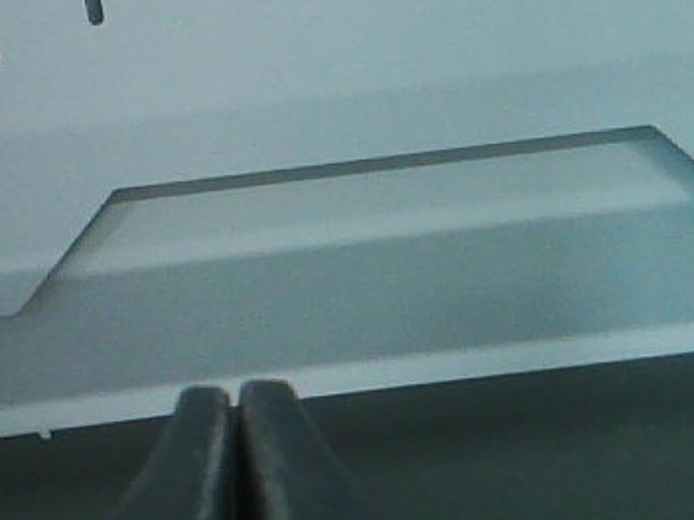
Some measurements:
| the spot at x=209, y=73 → the spot at x=484, y=272 length (inches) | 13.0 |
| camera-to-spot at x=371, y=455 distance (inches) | 33.3 |
| the spot at x=355, y=420 z distance from camera (inches) | 36.1 |
| Euclidean the spot at x=618, y=182–the spot at x=355, y=420 (inches) | 13.3 |
| lens-to-spot at x=34, y=434 distance (inches) | 37.0 |
| measured depth of the spot at x=146, y=56 (inches) | 33.5 |
| distance the spot at x=371, y=455 to the spot at x=146, y=56 (inches) | 16.0 |
| estimated depth of the spot at x=484, y=272 (inches) | 38.1 |
